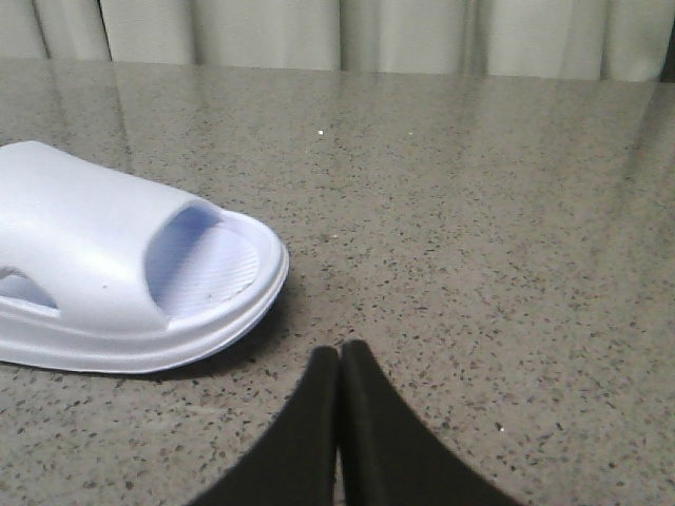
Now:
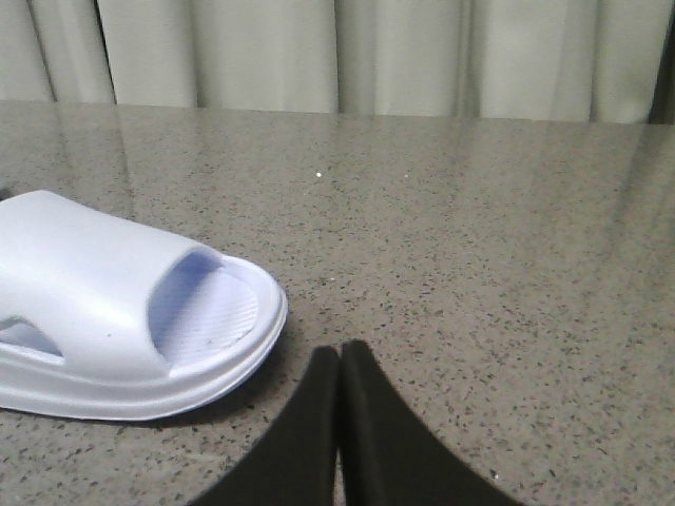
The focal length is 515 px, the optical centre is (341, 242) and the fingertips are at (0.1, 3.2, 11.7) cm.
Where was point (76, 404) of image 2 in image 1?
[73, 356]
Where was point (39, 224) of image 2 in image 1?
[31, 174]
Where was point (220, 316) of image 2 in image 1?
[220, 271]
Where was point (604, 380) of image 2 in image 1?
[613, 335]
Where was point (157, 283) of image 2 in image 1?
[154, 236]
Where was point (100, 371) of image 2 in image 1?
[97, 324]
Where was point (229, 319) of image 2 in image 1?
[229, 274]
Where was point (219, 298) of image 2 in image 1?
[219, 253]
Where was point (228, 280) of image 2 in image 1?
[228, 236]
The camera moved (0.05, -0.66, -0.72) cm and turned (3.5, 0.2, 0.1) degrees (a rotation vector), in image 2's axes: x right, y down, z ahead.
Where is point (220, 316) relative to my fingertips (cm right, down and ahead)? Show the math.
Match in image 1: (220, 271)
Lens distortion: small
Corrected for the turn = (220, 271) rotated by (-3.5, -0.2, -0.1) degrees = (218, 303)
Shift in y = 303 - 316 = -13 px
Pixels from centre = 303 - 242 = 61 px
Depth = (focal length * move down - pixels from centre * move ahead) / shift = (515 * (-0.66) - 61 * (-0.72)) / (-13) = (-339.9 - (-43.92)) / (-13) = -295.98 / (-13) = 22.8 cm
Right of the camera = (x - centre x) * depth / focal length = (220 - 341) * 22.8 / 515 = -5.4 cm
Down from the camera = (y - centre y) * depth / focal length = (316 - 242) * 22.8 / 515 = 3.3 cm
From the fingertips = (right, down, depth) - fingertips = (-5.4, 3.3, 22.8) - (0.1, 3.2, 11.7) = (-5.5, 0.1, 11.1) cm
Between the fingers? no
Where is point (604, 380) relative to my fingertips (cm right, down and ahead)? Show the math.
Match in image 1: (613, 335)
Lens distortion: small, but the shift is too small to rely on once the turn is undone
Depth: about 22.2 cm
Right of the camera = (x - centre x) * depth / focal length = (604 - 341) * 22.2 / 515 = 11.3 cm
Down from the camera = (y - centre y) * depth / focal length = (380 - 242) * 22.2 / 515 = 5.9 cm
From the fingertips = (right, down, depth) - fingertips = (11.3, 5.9, 22.2) - (0.1, 3.2, 11.7) = (11.2, 2.7, 10.5) cm
Between the fingers? no
